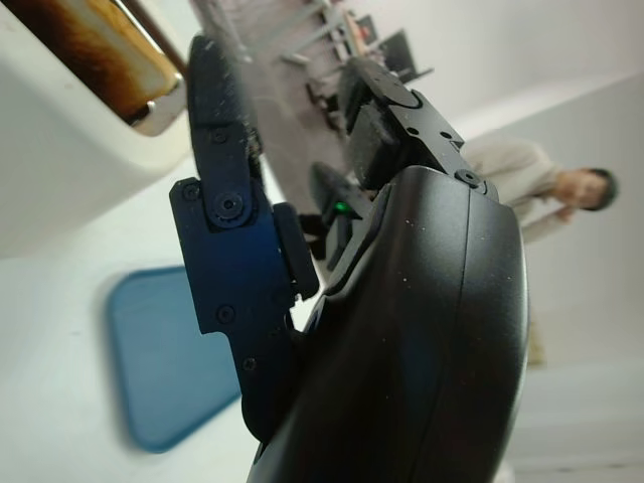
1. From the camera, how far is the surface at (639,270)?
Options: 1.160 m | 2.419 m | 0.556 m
2.419 m
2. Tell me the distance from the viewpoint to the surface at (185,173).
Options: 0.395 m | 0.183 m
0.395 m
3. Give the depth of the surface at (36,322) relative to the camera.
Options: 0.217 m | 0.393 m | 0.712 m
0.217 m
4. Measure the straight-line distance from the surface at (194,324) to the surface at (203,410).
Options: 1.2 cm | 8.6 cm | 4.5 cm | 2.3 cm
8.6 cm
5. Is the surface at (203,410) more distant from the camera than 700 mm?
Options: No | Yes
No
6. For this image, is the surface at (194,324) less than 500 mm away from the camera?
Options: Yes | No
Yes
